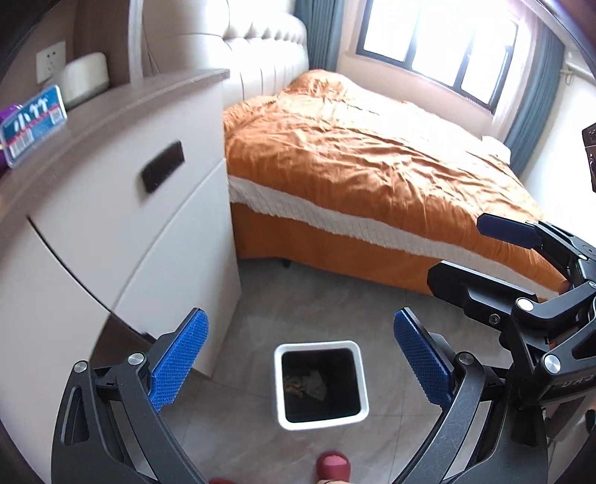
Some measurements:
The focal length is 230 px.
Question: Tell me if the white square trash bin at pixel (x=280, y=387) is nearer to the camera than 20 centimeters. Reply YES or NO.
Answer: NO

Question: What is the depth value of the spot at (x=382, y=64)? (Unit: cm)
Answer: 150.1 centimeters

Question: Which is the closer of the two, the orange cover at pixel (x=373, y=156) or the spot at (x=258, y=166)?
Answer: The spot at (x=258, y=166)

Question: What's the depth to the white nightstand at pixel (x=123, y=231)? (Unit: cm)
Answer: 18.7 centimeters

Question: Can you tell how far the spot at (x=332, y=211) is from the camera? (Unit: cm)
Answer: 61.1 centimeters

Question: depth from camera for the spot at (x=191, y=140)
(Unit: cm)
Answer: 26.3 centimeters

